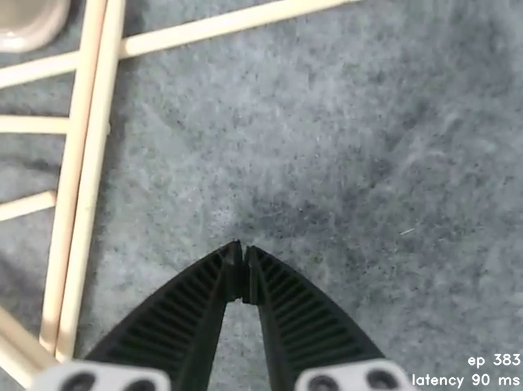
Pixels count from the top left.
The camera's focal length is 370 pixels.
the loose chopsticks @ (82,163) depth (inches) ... 4.7
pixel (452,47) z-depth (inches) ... 5.0
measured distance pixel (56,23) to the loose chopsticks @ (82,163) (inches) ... 1.8
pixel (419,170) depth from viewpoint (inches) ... 5.1
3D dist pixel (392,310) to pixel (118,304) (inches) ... 3.9
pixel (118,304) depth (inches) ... 5.2
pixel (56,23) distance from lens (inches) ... 4.7
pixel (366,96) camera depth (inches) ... 5.0
